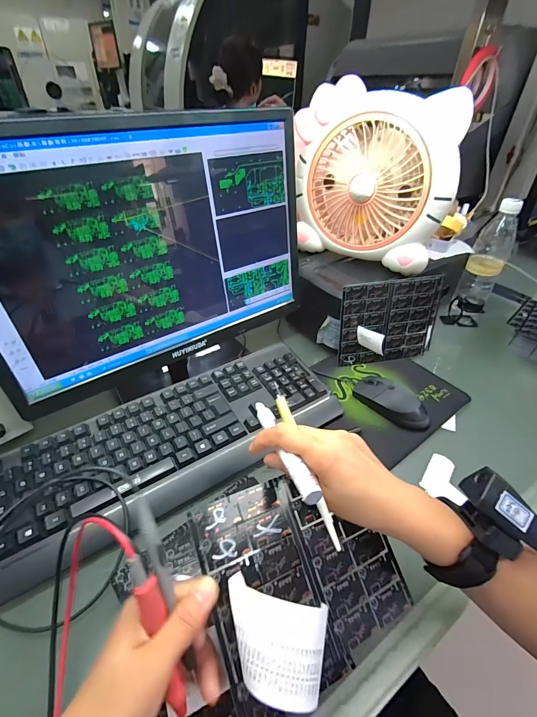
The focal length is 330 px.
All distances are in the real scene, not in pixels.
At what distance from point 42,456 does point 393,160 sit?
2.181ft

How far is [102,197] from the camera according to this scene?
0.36 metres

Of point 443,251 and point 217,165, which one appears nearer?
point 217,165

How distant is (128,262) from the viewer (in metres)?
0.40

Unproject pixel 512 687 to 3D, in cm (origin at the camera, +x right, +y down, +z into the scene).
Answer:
(33.9, 45.8, 46.2)

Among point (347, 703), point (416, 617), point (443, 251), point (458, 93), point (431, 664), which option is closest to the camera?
point (347, 703)

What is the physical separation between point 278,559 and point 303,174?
572mm

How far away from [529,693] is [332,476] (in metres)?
0.50

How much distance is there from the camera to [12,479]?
365mm

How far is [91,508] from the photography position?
0.35 meters

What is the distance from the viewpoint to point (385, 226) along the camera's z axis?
1.792ft

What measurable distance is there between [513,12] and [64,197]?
1919 mm

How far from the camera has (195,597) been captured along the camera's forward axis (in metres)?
0.23

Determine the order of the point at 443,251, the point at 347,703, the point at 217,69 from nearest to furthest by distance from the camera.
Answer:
the point at 347,703 < the point at 443,251 < the point at 217,69

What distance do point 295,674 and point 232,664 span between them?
47mm

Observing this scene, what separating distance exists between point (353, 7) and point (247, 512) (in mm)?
2883

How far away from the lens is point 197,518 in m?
0.27

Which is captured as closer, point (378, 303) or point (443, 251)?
point (378, 303)

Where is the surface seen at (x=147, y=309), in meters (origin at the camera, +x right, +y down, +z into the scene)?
(-0.159, -0.064, 0.437)

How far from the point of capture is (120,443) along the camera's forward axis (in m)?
0.41

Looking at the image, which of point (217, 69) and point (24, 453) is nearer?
point (24, 453)

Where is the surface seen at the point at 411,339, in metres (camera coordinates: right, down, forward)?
(0.255, -0.034, 0.593)

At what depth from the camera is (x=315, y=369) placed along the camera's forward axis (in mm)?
577
